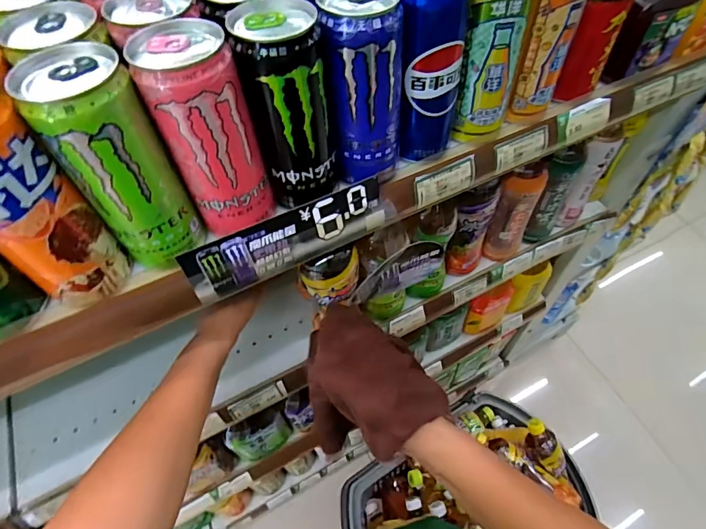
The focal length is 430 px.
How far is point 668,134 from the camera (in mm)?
599

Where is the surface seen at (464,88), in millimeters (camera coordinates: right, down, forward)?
(94, -147, 353)

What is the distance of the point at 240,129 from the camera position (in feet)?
0.904

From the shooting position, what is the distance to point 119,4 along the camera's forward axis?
10.84 inches

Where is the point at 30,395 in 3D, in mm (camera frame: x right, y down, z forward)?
(-401, 163, 571)

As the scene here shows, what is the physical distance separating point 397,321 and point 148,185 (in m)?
0.410

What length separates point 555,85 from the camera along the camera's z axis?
392 mm

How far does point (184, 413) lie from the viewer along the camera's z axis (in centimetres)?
38.5

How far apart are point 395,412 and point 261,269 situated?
0.521 feet

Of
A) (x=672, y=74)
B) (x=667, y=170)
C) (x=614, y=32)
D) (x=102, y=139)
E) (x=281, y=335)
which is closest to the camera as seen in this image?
(x=102, y=139)

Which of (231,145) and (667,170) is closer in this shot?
(231,145)

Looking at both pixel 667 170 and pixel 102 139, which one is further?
pixel 667 170

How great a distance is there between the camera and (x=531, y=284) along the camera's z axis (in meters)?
0.861

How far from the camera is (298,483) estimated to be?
117.9 cm

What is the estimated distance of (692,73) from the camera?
450 mm

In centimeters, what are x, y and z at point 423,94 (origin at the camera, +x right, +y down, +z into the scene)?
(5.4, -13.0, 32.5)

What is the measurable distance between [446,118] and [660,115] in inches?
15.60

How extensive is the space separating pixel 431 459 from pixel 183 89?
0.324m

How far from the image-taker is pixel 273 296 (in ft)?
2.014

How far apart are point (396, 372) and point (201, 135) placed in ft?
0.778

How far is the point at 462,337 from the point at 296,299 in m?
0.447

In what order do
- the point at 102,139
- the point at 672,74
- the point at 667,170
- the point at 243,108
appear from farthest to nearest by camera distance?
1. the point at 667,170
2. the point at 672,74
3. the point at 243,108
4. the point at 102,139

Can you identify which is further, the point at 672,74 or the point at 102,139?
the point at 672,74
